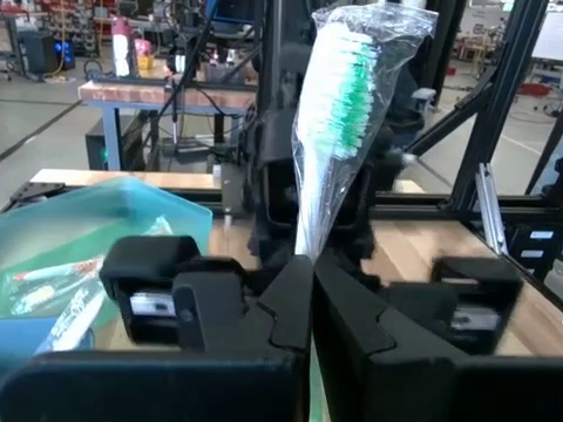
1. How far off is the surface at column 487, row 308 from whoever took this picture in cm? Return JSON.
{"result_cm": 17.3}
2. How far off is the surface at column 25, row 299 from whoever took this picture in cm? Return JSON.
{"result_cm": 39.4}
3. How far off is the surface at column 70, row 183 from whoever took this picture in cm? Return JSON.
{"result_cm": 66.1}
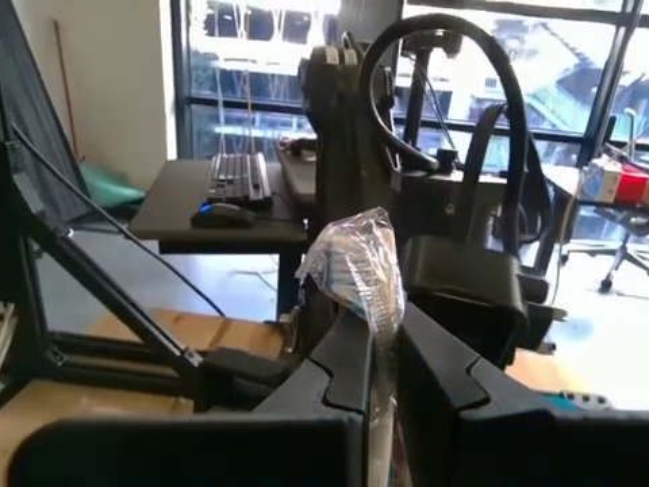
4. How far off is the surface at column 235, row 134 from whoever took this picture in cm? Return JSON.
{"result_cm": 345.5}
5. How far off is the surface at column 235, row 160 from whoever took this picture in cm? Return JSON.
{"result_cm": 126.4}
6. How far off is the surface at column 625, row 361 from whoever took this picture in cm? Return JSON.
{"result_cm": 211.3}
